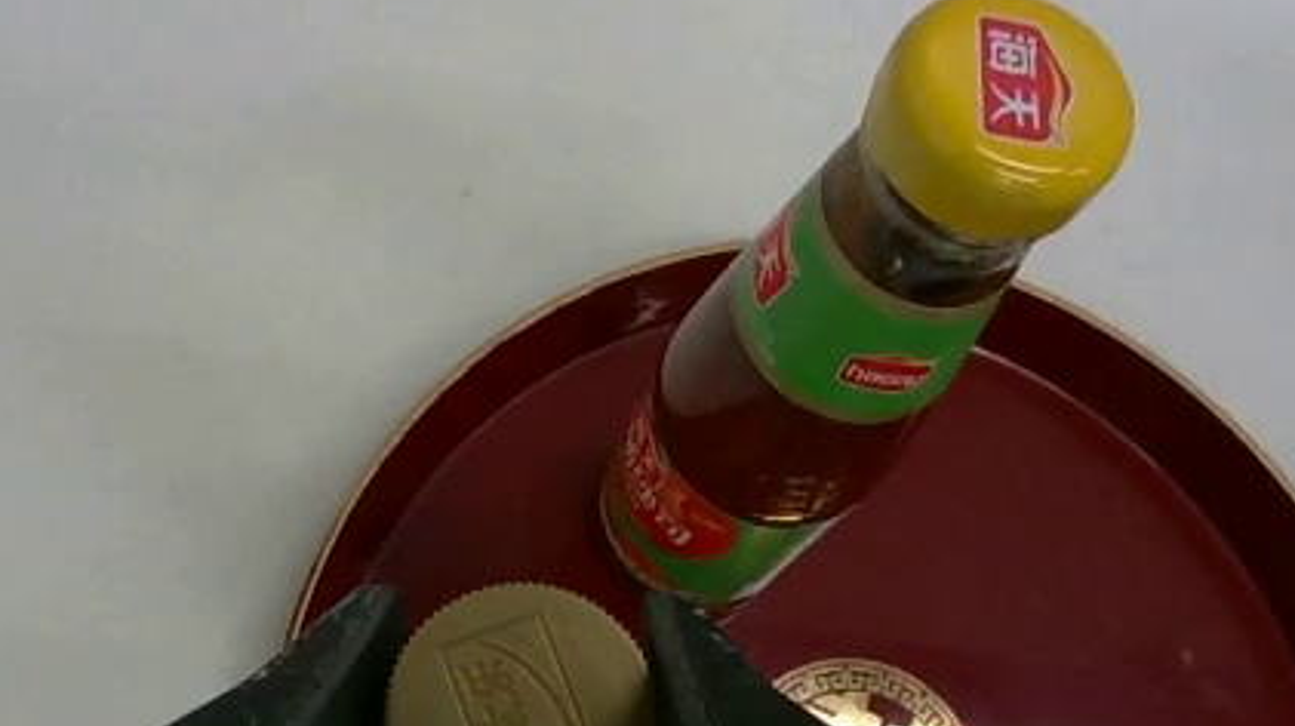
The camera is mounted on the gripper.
Prompt: Does the yellow-capped jar at pixel (x=804, y=367) have a width larger than 80 millimeters? Reply YES or NO.
Response: NO

Prompt: please estimate depth for the tray at pixel (x=1084, y=604)
A rough figure will do.
Response: Approx. 337 millimeters

